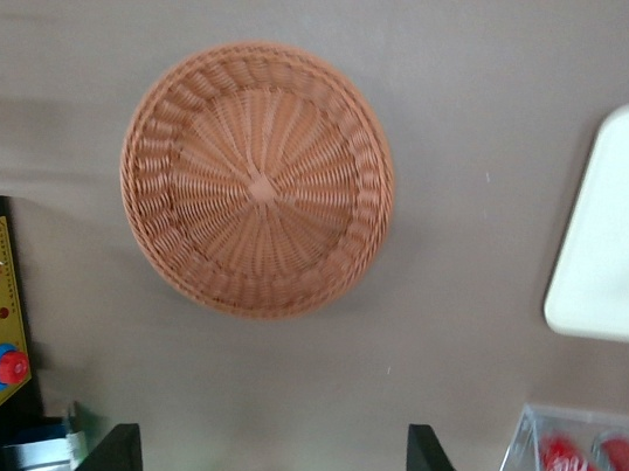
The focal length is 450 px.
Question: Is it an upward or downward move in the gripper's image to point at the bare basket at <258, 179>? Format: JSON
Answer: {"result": "up"}

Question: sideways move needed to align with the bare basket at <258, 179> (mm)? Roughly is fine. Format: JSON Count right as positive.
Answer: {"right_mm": -46}

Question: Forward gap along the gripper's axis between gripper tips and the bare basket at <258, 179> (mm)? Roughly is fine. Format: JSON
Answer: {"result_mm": 379}

